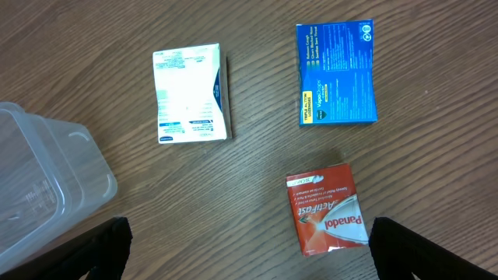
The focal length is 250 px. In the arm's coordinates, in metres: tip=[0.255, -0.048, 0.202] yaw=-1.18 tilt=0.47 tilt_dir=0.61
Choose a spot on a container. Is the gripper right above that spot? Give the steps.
Container: at (57, 180)
Spot straight below the gripper: (267, 172)
Error right in the image: about -0.192 m
Error up in the image: about 0.000 m
Image right, in the arm's axes = (cos(yaw), sin(yaw)) = (cos(-1.18), sin(-1.18)) = (0.381, -0.925)
Image up, in the arm's axes = (-sin(yaw), cos(yaw)) = (0.925, 0.381)
Move = error right * image right + error up * image up = -0.192 * (0.381, -0.925) + 0.000 * (0.925, 0.381) = (-0.073, 0.178) m
New position = tip + move = (0.255, -0.048) + (-0.073, 0.178) = (0.182, 0.130) m
Distance to move = sqrt((-0.073)^2 + 0.178^2) = 0.192 m
Lined up (within 0.02 m)? 0.192 >= 0.02, so no
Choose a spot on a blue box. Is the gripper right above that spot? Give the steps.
Blue box: at (334, 43)
Spot straight below the gripper: (267, 172)
Error right in the image: about 0.075 m
Error up in the image: about 0.144 m
Image right, in the arm's axes = (cos(yaw), sin(yaw)) = (cos(-1.18), sin(-1.18)) = (0.381, -0.925)
Image up, in the arm's axes = (-sin(yaw), cos(yaw)) = (0.925, 0.381)
Move = error right * image right + error up * image up = 0.075 * (0.381, -0.925) + 0.144 * (0.925, 0.381) = (0.162, -0.015) m
New position = tip + move = (0.255, -0.048) + (0.162, -0.015) = (0.417, -0.063) m
Distance to move = sqrt(0.162^2 + (-0.015)^2) = 0.163 m
Lined up (within 0.02 m)? 0.163 >= 0.02, so no
